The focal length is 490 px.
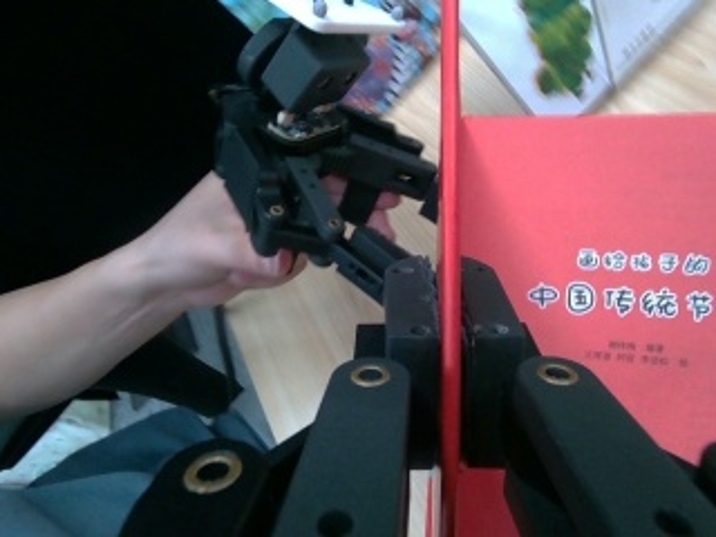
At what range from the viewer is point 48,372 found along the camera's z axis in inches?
13.59

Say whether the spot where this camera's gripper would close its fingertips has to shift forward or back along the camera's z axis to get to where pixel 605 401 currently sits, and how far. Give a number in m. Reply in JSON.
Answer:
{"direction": "back", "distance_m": 0.050}

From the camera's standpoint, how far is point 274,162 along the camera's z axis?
21.7cm

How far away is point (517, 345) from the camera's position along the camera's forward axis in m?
0.08

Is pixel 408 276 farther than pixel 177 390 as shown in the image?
No

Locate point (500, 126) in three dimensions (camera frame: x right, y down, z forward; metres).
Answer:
(0.045, -0.045, 0.151)

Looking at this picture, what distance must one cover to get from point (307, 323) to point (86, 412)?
4.633 feet

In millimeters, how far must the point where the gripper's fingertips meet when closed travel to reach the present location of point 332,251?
109

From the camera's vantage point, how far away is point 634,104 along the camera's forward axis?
320 mm

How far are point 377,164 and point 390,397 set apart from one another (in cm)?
19.1

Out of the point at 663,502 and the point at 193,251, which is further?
the point at 193,251

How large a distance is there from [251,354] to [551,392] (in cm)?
39.9

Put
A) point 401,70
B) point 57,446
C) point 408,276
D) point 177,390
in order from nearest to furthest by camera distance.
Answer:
point 408,276 < point 401,70 < point 177,390 < point 57,446

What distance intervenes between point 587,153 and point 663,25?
24.6 centimetres

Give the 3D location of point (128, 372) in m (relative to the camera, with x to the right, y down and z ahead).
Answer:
(-0.249, 0.114, 0.548)

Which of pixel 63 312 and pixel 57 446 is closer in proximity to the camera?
pixel 63 312

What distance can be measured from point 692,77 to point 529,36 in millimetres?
116

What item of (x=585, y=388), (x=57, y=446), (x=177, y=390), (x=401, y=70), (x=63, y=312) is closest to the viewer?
(x=585, y=388)

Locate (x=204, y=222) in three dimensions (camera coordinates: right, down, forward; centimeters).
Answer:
(-8.3, -2.5, 27.1)

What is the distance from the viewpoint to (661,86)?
31.4 cm

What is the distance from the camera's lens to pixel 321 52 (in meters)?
0.20

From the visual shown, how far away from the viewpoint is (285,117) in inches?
8.57

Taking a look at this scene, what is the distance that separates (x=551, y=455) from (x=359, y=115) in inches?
8.46

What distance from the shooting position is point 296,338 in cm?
41.8

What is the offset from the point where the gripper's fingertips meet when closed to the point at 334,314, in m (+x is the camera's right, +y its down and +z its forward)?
(-0.036, 0.029, 0.293)

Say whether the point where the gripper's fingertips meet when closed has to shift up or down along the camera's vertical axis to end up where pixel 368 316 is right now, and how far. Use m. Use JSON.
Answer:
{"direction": "down", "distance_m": 0.030}

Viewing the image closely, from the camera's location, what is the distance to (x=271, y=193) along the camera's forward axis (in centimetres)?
21.2
